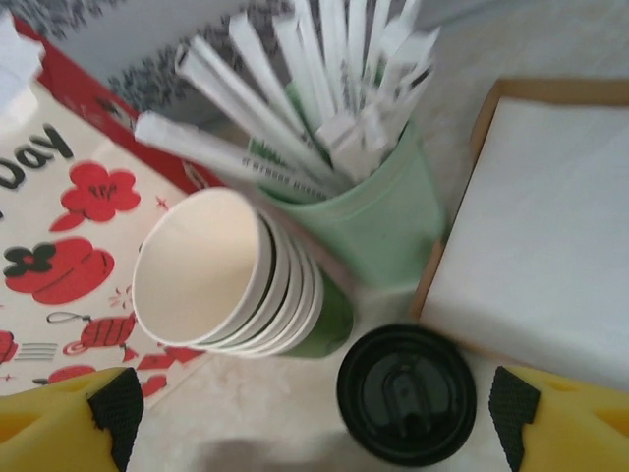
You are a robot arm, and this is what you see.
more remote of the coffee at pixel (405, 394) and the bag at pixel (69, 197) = the coffee
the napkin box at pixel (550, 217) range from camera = 0.273 metres
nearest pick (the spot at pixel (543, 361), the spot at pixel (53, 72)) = the spot at pixel (53, 72)
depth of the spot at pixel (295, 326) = 0.231 metres
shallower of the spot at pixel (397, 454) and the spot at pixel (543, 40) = the spot at pixel (397, 454)
